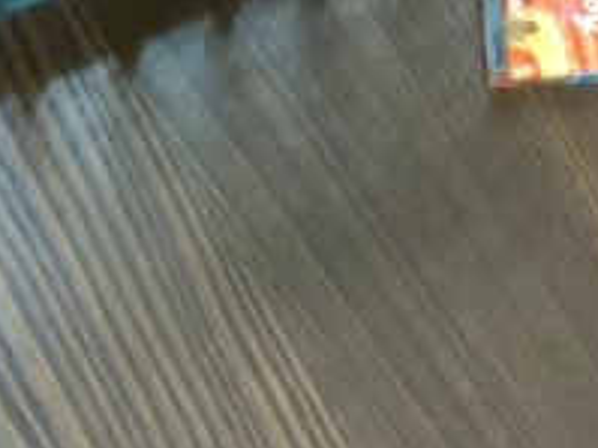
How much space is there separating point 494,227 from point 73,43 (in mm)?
163

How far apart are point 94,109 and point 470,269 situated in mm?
145

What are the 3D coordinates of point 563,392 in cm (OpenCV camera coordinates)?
(10.2, 6.4, 36.2)

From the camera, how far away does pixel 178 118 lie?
0.356 m

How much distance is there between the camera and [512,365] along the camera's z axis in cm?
36.1

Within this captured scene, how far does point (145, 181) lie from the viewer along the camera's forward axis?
35.2 centimetres

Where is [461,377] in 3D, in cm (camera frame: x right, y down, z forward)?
(6.1, 5.7, 35.8)

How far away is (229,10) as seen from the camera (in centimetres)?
36.2

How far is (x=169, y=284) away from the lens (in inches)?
13.76

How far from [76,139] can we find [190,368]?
8.8 cm

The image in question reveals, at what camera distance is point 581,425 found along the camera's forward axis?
1.187 ft

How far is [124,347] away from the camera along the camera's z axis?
0.345 m

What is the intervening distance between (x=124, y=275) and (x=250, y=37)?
0.096 m

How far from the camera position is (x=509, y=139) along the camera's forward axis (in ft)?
1.215

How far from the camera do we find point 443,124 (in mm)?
368

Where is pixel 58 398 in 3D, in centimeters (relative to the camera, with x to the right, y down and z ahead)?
(-8.2, 6.1, 34.1)

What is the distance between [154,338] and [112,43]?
0.103 meters

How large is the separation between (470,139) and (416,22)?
0.047m
